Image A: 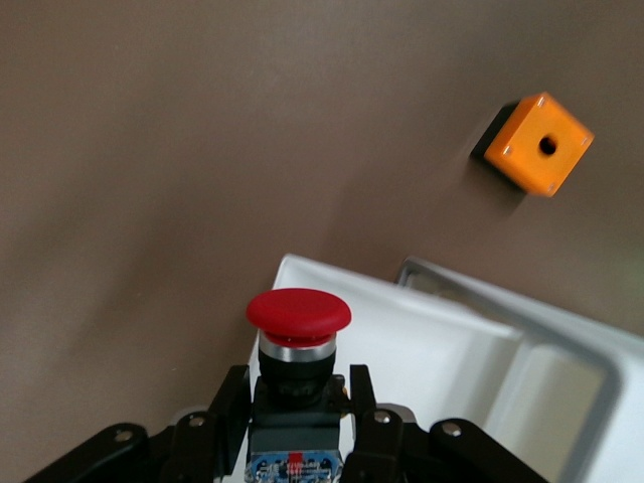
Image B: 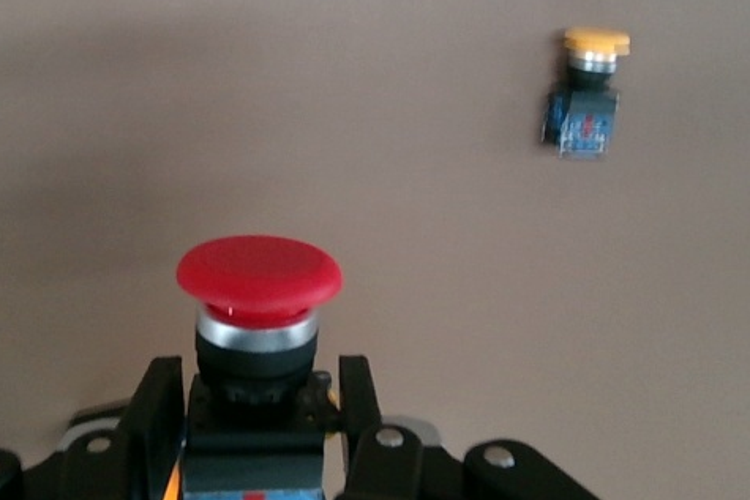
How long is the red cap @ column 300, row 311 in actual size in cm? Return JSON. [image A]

{"result_cm": 3.8}

